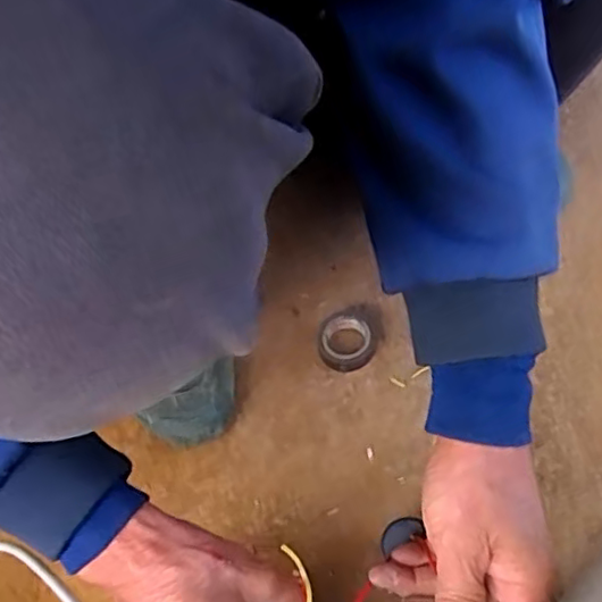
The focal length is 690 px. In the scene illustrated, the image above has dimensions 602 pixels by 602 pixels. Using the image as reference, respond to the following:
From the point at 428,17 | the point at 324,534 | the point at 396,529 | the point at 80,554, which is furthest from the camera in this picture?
the point at 324,534

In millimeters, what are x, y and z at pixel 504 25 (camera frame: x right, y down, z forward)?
(92, -120, 331)

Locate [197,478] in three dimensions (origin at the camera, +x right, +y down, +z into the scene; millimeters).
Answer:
(-80, 139, 529)

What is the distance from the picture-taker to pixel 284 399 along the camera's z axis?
0.554 m

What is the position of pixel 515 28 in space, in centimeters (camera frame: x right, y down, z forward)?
(9.7, -11.9, 33.2)

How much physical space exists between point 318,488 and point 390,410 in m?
0.085

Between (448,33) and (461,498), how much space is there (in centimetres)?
21.5

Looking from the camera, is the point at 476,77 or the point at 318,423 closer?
the point at 476,77

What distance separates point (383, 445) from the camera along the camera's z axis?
0.531 meters

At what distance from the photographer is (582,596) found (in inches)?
12.71

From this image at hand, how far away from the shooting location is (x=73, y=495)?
1.163 ft

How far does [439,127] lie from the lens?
340mm

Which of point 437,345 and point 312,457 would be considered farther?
point 312,457

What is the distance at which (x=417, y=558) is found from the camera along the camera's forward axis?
1.250 ft

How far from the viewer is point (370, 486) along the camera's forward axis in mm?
516

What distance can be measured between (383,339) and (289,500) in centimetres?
15.5

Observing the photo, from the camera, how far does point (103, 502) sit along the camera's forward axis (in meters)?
0.359

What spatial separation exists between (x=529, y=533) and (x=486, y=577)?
0.110 ft

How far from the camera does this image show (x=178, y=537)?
36.7 cm

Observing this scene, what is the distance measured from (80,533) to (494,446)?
219 mm

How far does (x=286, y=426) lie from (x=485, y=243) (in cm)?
26.2

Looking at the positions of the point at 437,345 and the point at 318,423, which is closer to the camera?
the point at 437,345

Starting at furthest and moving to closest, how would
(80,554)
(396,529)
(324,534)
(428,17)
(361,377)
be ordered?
(361,377) > (324,534) > (396,529) > (80,554) > (428,17)
